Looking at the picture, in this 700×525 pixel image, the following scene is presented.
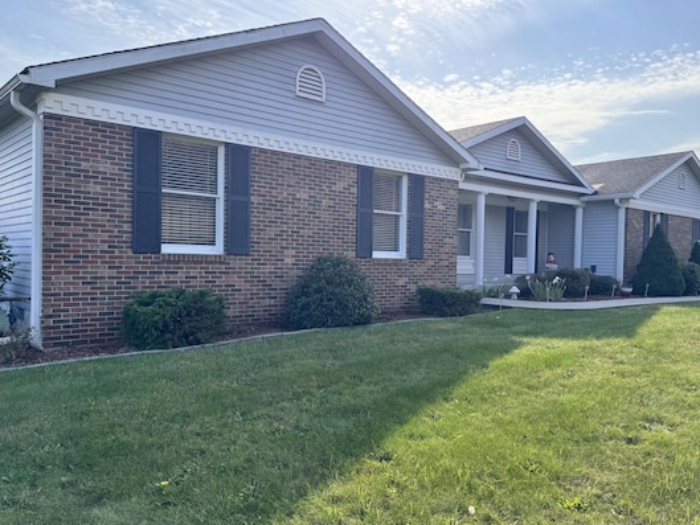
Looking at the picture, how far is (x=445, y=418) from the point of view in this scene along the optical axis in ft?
14.6

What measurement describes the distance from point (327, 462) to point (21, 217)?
7.09m

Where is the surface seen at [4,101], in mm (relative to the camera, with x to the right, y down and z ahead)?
(-4651, -2175, 7942)

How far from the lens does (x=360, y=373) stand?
5773 millimetres

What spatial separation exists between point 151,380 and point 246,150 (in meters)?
4.80

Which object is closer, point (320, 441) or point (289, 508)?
point (289, 508)

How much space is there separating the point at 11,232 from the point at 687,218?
21.2m

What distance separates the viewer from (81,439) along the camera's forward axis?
416 centimetres

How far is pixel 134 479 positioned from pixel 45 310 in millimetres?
4831

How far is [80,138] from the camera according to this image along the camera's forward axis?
778 cm

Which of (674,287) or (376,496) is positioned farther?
(674,287)

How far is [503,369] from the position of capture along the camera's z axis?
19.1 feet

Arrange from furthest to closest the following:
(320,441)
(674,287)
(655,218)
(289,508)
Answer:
(655,218) > (674,287) > (320,441) > (289,508)

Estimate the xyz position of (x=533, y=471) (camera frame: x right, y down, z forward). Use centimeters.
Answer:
(114, 130, 349)

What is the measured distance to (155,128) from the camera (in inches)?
332

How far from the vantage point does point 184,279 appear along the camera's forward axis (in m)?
8.75

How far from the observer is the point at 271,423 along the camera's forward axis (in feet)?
14.5

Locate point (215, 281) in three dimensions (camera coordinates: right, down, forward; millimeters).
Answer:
(-2110, 293, 9051)

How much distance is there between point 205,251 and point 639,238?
15068 millimetres

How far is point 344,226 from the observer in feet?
35.3

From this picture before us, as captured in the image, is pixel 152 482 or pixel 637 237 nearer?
pixel 152 482

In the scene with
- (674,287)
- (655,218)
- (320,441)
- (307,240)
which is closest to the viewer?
(320,441)

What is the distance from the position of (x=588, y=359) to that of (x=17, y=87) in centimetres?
766
